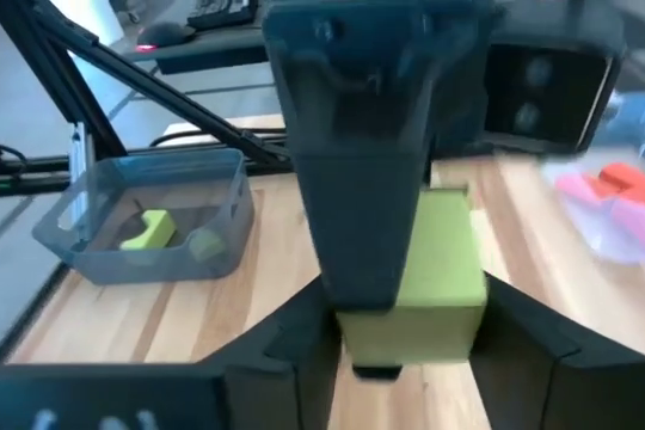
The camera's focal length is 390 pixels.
Tell me the sideways distance I'd have to cover to line up with the green block located at <424, 332>. -> Right: 0.3 cm
